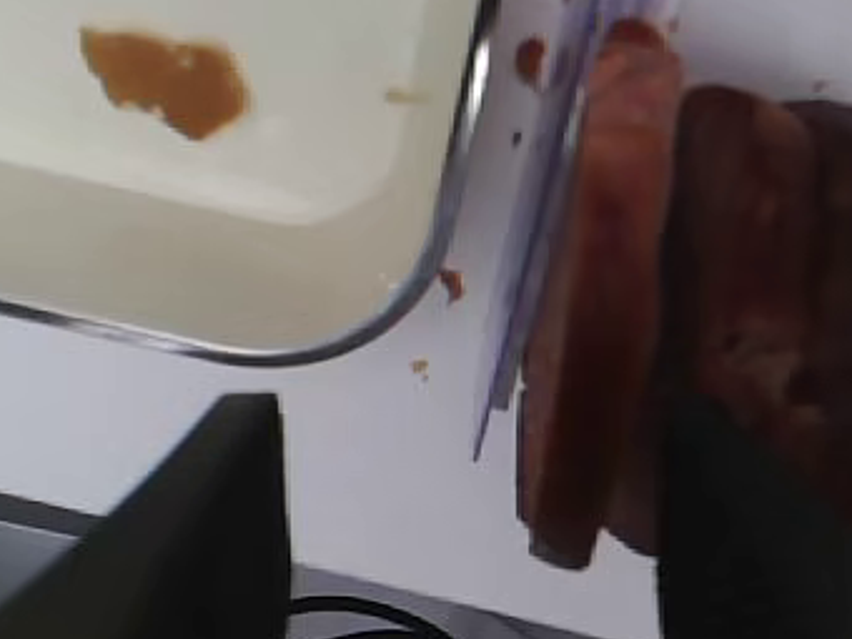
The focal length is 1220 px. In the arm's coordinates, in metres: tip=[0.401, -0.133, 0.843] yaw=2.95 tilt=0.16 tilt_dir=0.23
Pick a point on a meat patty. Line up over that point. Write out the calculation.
Meat patty: at (595, 342)
Where the gripper would land: (543, 160)
Offset right in the image ~ 0.010 m
Offset up in the image ~ 0.014 m (measured parallel to the ground, though from here the point appears below the landing spot)
Image right, in the arm's axes = (cos(yaw), sin(yaw)) = (cos(2.95), sin(2.95)) = (-0.982, 0.190)
Image up, in the arm's axes = (-sin(yaw), cos(yaw)) = (-0.190, -0.982)
Move = offset right * image right + offset up * image up = 0.010 * (-0.982, 0.190) + 0.014 * (-0.190, -0.982) = (-0.012, -0.012) m
Target = tip + move = (0.401, -0.133) + (-0.012, -0.012) = (0.389, -0.145) m
Distance to move = sqrt((-0.012)**2 + (-0.012)**2) = 0.017 m
Lined up to begin with (within 0.02 m)? 0.017 < 0.02, so yes
